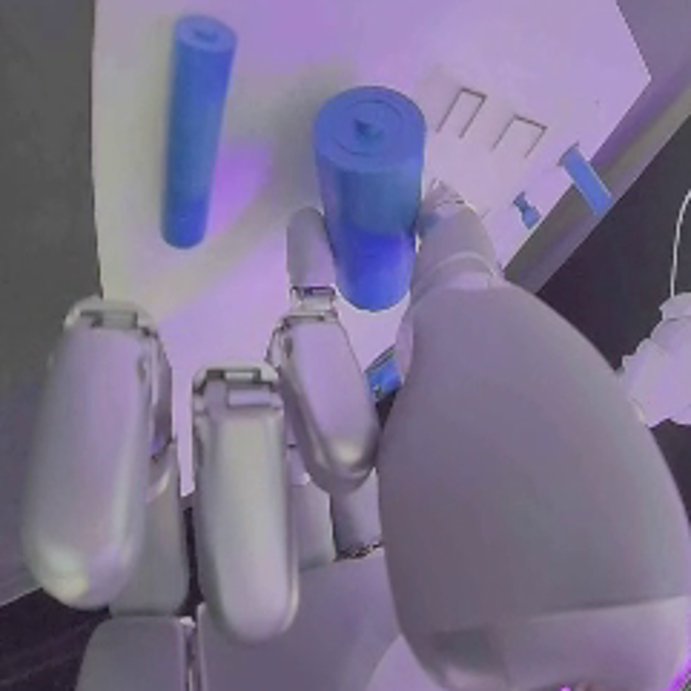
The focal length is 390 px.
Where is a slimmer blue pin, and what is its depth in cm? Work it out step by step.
Location: (193, 124)
Opposite edges: (181, 248), (207, 17)
Apparent size = √((207 - 181)² + (248 - 17)²) = 232 px
Actual size ≈ 4.9 cm
Depth = focal length × actual size / apparent size = 390 × 4.9 / 232 = 8.2 cm
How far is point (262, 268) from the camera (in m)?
0.157
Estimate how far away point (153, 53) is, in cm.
7.0
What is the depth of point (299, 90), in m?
0.105
